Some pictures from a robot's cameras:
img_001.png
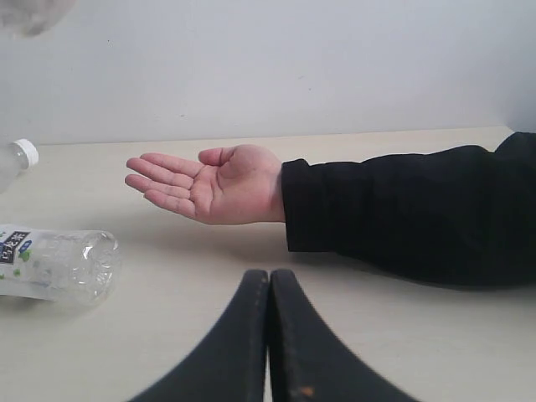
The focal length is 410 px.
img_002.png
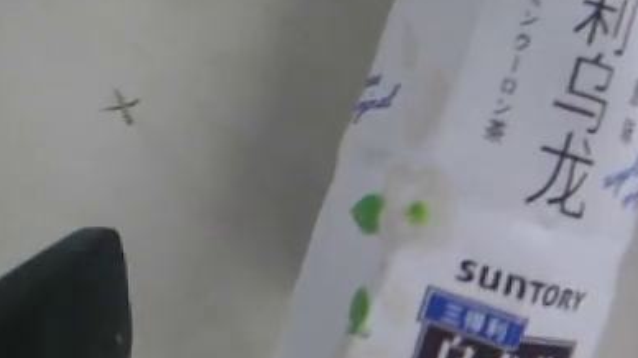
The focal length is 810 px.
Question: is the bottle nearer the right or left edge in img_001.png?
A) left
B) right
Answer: A)

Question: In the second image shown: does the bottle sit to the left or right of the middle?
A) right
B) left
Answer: A)

